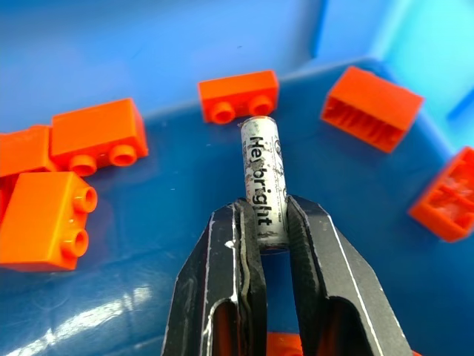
<question>How much distance separates the camera from the battery at (264,182)? (in m) A rough figure will do.</question>
<answer>About 0.10 m.</answer>
